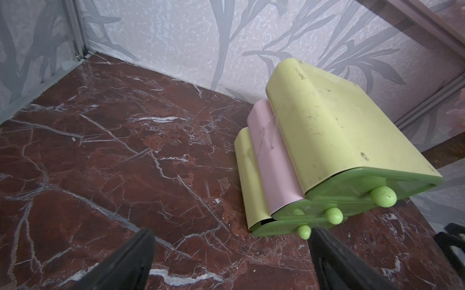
the drawer at pixel column 327, row 125 side relative to gripper (left/right):
Right
the drawer at pixel column 327, row 125 axial distance ahead of gripper:
106 mm
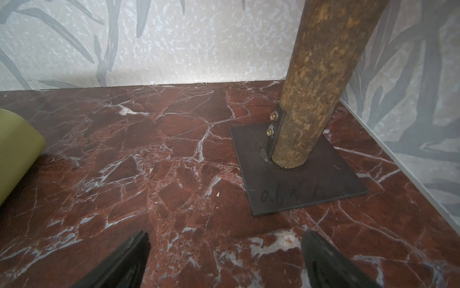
the trunk at pixel column 318, row 87 side relative to gripper (left/right):
Right
the trunk at pixel column 318, row 87 axial distance ahead of gripper:
82 mm
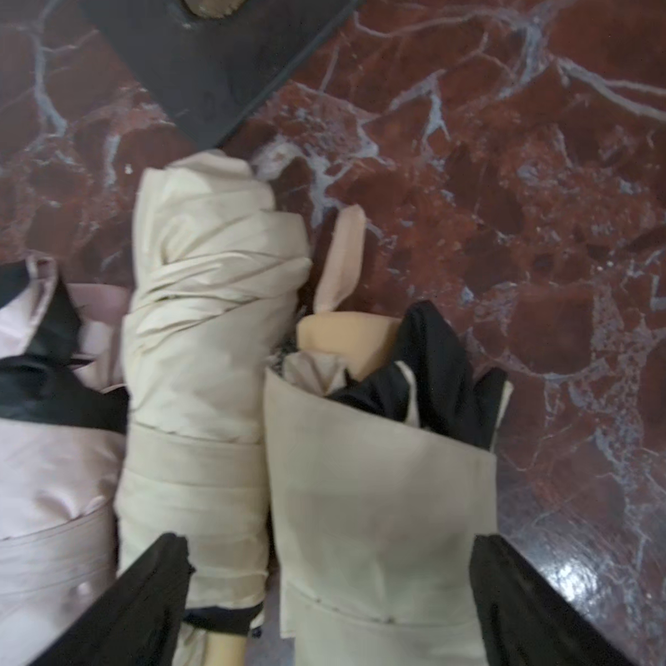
the straddled cream umbrella at pixel column 384, row 489 side relative to gripper (left/right):
Right
the straddled cream umbrella at pixel column 384, row 489 axial distance ahead of gripper:
13 mm
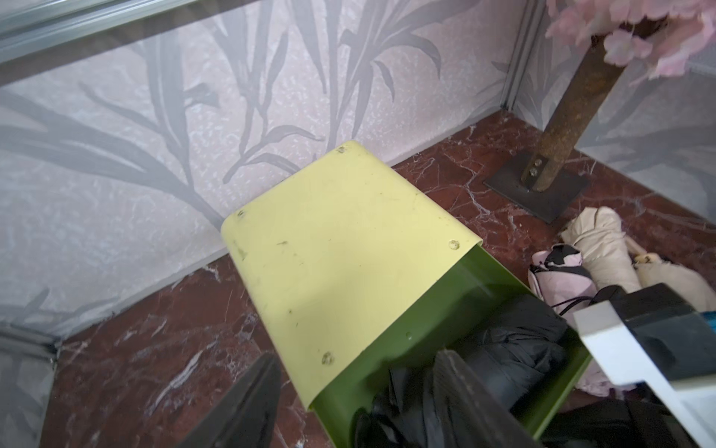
the folded black umbrella at pixel column 515, row 340 side relative to gripper (left/right):
Right
the folded black umbrella at pixel column 515, row 340 axial distance ahead of gripper:
71 mm
